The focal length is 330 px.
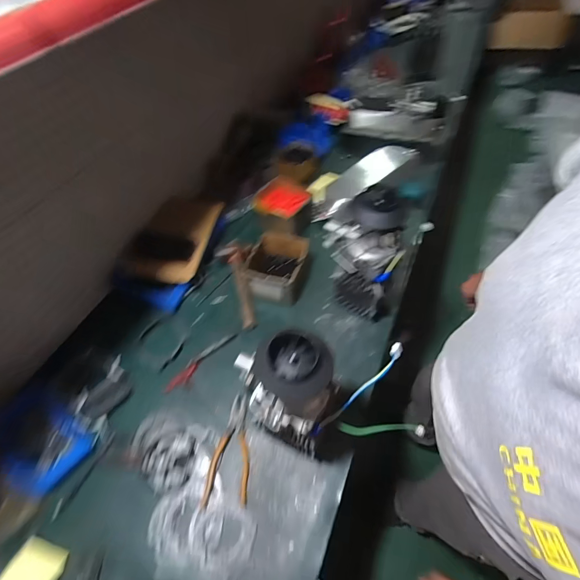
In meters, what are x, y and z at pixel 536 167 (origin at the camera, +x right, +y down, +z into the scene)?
(1.607, -0.801, 2.142)

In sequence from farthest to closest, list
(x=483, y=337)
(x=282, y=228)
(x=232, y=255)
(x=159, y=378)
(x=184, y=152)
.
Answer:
(x=184, y=152) > (x=282, y=228) > (x=232, y=255) > (x=159, y=378) > (x=483, y=337)

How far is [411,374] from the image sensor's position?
1.633m

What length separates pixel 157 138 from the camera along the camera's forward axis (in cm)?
112.3

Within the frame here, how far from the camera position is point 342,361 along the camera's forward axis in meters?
0.769

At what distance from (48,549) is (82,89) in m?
1.136

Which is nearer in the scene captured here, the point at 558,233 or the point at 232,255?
the point at 558,233

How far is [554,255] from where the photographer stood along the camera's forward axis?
22.0cm

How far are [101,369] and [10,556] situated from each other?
0.334 m

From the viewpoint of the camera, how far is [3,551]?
55.8cm

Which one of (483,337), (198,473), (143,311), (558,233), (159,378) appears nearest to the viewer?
(558,233)

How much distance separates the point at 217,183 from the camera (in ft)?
4.090

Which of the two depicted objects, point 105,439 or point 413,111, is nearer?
point 105,439

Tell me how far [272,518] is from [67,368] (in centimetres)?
52.4

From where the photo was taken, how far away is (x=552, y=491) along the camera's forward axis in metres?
0.202

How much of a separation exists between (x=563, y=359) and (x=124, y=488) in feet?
2.647

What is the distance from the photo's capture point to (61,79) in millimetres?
952

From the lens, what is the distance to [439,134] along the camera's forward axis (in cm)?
127.2

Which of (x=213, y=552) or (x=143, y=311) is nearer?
(x=213, y=552)

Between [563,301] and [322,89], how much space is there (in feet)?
5.236

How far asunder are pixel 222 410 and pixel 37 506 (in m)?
0.363

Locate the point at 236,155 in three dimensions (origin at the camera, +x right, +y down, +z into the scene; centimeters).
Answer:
(-18.8, -46.8, 114.4)

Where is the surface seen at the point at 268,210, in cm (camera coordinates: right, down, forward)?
(-6.3, -23.2, 96.2)
